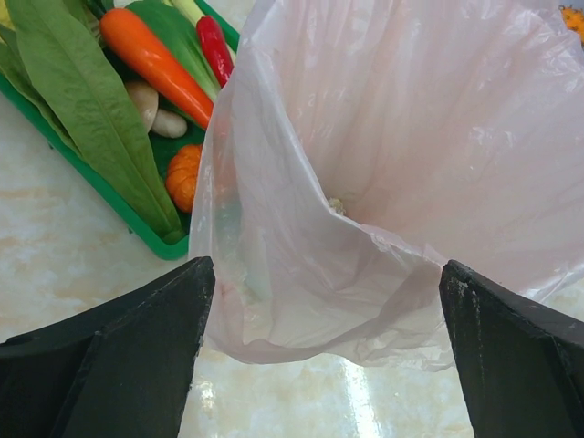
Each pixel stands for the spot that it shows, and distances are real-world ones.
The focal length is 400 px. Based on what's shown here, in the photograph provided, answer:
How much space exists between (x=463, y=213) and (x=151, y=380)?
26.3 cm

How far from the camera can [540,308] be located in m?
0.09

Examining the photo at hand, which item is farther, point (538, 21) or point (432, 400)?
point (432, 400)

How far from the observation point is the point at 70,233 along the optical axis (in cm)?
40.5

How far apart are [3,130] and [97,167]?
0.15m

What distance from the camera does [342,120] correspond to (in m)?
0.34

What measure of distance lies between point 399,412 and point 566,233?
28.4cm

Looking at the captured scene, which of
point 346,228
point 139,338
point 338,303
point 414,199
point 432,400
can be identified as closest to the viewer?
point 139,338

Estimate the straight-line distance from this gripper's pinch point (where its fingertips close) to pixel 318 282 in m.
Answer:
0.05

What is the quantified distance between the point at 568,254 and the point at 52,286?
0.41 meters

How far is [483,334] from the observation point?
0.10 metres

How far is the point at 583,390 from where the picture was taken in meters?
0.06

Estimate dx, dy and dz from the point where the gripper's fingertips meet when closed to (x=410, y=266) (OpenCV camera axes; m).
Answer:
(0.035, 0.000, 0.003)

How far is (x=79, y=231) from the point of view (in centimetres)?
40.8

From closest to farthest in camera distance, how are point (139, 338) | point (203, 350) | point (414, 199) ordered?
1. point (139, 338)
2. point (414, 199)
3. point (203, 350)

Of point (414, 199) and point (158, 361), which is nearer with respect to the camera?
point (158, 361)

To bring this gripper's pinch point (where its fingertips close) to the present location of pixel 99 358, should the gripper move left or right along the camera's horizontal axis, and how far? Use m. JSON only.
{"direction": "left", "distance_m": 0.049}

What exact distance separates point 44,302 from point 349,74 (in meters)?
0.34

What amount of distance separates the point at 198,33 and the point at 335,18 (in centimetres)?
24.2

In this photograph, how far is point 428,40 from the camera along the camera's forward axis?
0.28 metres

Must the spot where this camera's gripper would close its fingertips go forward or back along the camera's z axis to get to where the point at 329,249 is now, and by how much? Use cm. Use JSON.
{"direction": "forward", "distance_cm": 2.2}

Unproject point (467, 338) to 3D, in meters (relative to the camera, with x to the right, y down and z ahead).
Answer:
(0.053, 0.036, 0.115)

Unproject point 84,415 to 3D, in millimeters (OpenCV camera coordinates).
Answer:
(-38, 36, 75)

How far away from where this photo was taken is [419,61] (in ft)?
0.96

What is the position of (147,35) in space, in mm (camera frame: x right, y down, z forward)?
(-142, -182, 400)

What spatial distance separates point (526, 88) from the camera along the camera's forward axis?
0.25 metres

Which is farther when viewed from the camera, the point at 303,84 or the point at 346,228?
the point at 303,84
